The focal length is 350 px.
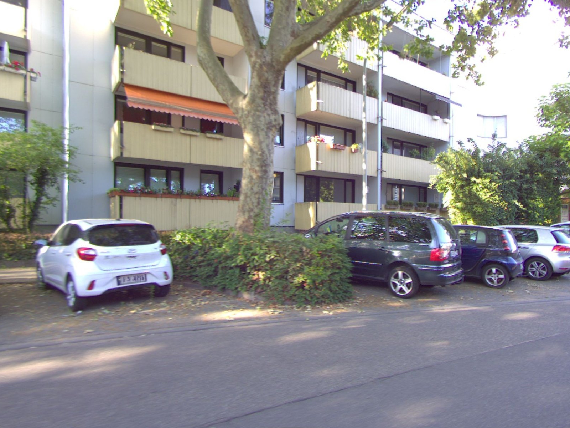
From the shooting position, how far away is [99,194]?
1474 centimetres

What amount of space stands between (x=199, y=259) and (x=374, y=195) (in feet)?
43.5

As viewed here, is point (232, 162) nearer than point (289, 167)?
Yes

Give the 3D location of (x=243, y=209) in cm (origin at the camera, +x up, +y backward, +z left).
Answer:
(9, -802, 95)

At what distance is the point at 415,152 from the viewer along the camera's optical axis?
21254 mm

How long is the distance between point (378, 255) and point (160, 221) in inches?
389

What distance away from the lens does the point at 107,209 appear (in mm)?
14883

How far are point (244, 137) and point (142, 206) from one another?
25.5 feet

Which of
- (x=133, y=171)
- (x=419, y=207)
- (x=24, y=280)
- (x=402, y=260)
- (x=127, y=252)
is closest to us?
(x=127, y=252)

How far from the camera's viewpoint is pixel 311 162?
1660 centimetres

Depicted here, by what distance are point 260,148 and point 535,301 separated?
21.9 feet

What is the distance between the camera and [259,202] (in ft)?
26.4

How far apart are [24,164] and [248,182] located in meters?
8.16

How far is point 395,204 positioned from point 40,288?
16520 mm

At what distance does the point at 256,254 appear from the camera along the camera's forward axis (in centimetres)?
681

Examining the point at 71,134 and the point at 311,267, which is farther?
the point at 71,134

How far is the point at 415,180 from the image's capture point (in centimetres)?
2086

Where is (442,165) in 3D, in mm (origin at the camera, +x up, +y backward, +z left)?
(2495, -18506, -8439)

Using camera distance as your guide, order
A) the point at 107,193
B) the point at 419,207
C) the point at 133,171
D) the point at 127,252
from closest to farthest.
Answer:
1. the point at 127,252
2. the point at 107,193
3. the point at 133,171
4. the point at 419,207

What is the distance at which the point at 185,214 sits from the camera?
15.0 metres

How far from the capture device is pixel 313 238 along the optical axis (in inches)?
303

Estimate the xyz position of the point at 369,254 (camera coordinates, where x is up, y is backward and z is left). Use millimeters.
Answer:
(-860, -7718, -1867)

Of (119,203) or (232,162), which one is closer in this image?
(119,203)
